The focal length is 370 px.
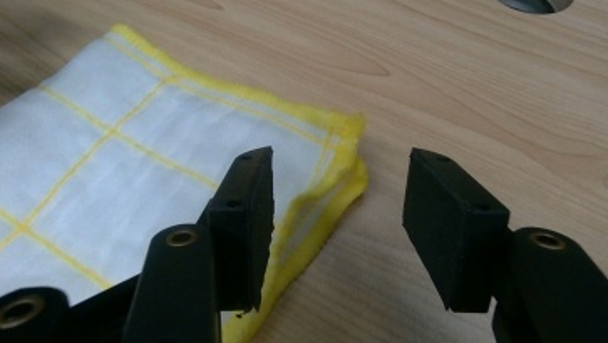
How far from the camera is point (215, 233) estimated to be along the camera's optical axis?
72 millimetres

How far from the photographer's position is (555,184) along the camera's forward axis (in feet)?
0.481

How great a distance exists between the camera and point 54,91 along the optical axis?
5.99 inches

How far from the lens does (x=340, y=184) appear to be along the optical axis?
134 mm

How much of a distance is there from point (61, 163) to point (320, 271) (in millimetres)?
107

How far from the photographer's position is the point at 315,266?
0.435ft

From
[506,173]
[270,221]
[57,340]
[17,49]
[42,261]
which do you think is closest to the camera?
[57,340]

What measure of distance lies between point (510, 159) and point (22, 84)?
0.226m

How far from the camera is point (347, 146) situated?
0.136 metres

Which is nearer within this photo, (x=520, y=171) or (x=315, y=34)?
(x=520, y=171)

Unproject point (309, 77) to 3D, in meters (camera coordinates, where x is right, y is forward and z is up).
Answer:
(0.002, 0.173, 0.045)

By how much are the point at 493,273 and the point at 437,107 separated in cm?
10.5

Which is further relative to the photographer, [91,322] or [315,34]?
[315,34]

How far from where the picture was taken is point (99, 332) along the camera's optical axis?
6.3 cm

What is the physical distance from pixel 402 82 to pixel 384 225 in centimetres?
7.2

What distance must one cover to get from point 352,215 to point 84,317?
9.8 centimetres

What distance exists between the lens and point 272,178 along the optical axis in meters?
0.097

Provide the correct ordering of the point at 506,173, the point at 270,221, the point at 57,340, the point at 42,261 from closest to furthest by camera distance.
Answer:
1. the point at 57,340
2. the point at 270,221
3. the point at 42,261
4. the point at 506,173

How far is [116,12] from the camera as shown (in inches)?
7.71

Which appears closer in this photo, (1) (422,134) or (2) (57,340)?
(2) (57,340)

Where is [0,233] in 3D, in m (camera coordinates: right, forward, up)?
(-0.107, 0.128, -0.022)

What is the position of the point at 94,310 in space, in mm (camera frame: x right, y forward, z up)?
(-36, 63, -24)

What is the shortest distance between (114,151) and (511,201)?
0.158 m
